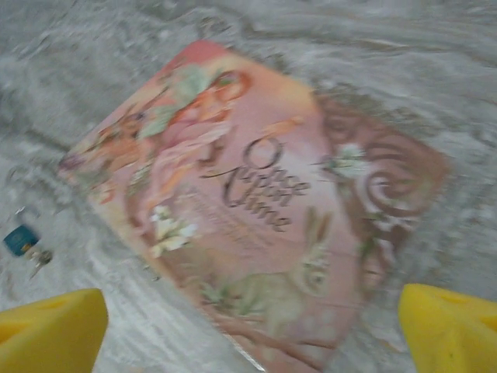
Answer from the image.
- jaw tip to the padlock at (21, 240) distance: 32 cm.
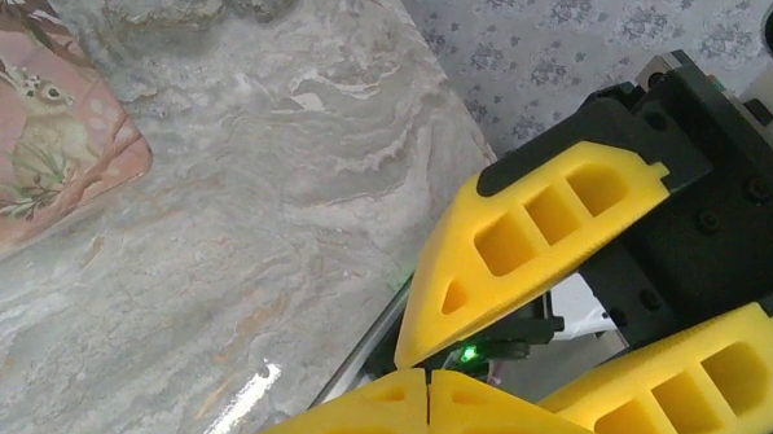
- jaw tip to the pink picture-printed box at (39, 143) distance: 27 cm.
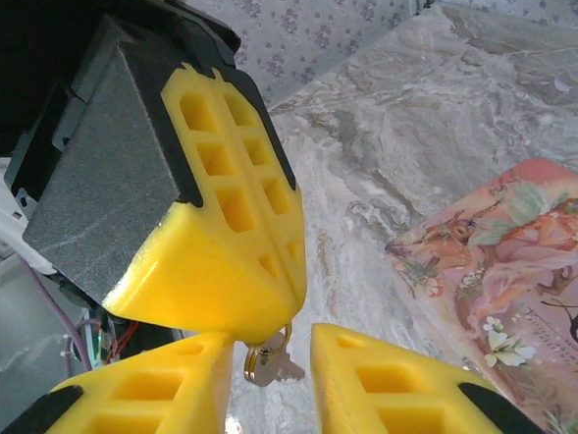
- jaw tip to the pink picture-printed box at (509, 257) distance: 29 cm.
